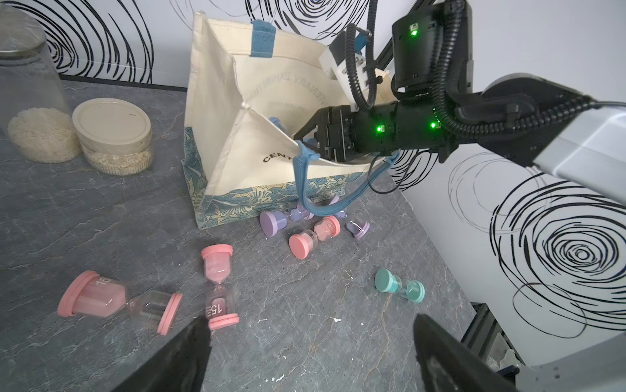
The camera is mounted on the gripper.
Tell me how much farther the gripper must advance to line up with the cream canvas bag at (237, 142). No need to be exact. 17 centimetres
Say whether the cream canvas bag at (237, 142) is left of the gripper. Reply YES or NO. YES
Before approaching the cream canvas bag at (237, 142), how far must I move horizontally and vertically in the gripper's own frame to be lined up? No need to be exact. left: 8 centimetres, then up: 3 centimetres
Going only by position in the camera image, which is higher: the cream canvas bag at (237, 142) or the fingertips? the cream canvas bag at (237, 142)
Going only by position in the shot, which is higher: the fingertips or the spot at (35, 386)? the fingertips
